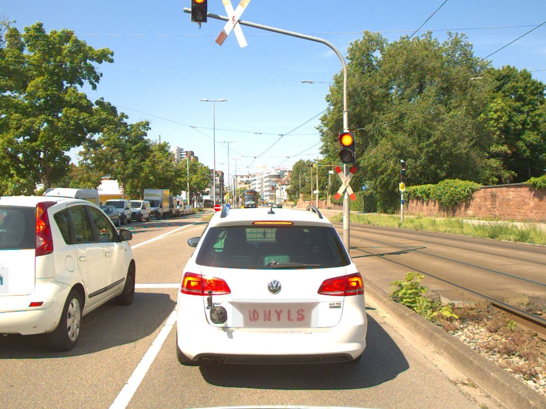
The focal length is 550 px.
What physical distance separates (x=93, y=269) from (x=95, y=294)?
0.27m

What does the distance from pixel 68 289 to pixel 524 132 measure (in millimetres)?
82717

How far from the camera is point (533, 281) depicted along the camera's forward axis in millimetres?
9427

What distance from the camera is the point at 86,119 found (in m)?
31.6

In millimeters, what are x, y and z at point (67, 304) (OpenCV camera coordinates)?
(-1982, 920, 5271)

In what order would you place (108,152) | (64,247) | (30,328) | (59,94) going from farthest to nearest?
(108,152)
(59,94)
(64,247)
(30,328)

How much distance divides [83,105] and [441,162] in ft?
109

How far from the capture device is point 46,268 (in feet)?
17.2

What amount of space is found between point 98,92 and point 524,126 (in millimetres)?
64457

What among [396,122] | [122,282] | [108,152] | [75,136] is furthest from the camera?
[396,122]

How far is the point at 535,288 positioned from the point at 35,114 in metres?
31.8

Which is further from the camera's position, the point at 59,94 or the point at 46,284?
the point at 59,94

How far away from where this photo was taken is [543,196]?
91.6ft

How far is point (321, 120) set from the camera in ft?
197

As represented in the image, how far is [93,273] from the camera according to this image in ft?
20.5

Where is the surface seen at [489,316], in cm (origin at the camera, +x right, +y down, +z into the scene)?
(290, 143, 744)

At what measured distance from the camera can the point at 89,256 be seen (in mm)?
6157

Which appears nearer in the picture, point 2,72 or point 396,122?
point 2,72

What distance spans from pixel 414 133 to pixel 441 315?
47.9m

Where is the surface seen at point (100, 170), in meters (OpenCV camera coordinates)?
(-14.58, -2.72, 46.18)

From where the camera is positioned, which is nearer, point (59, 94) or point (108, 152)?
point (59, 94)

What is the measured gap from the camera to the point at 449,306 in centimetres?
727

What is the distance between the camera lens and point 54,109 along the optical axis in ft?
123
